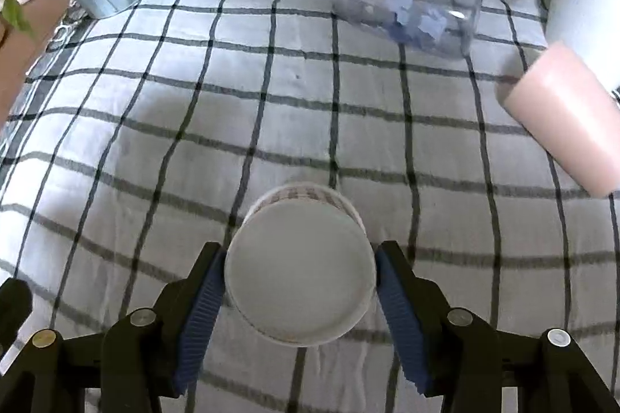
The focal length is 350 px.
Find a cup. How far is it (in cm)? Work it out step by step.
Location: (299, 260)
Edges: (227, 291), (368, 241)
Apparent span = √((368 − 227)² + (291 − 241)²) = 150 px
Actual span ≈ 4.9 cm
Depth = focal length × actual span ÷ apparent span = 350 × 4.9 ÷ 150 = 11.4 cm
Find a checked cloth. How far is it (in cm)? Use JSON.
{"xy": [156, 119], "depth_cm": 27.7}
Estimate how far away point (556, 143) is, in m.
0.21
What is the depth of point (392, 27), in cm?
26.8
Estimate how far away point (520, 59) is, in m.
0.28
